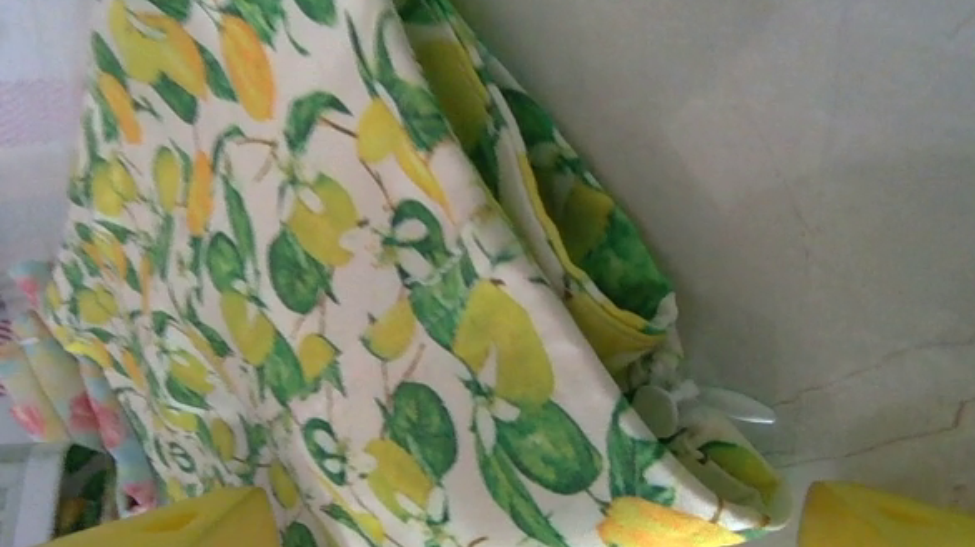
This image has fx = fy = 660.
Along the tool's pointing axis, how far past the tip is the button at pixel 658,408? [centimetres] 1.2 centimetres along the approach axis.
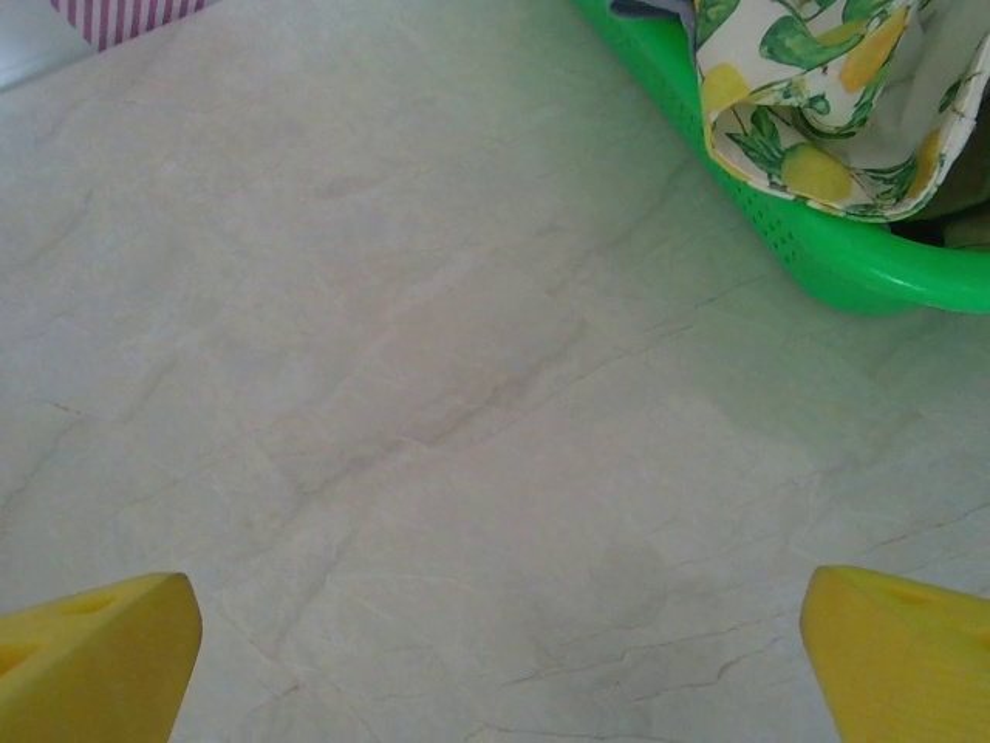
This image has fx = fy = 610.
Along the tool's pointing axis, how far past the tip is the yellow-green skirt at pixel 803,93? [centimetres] 10.1 centimetres along the approach axis.
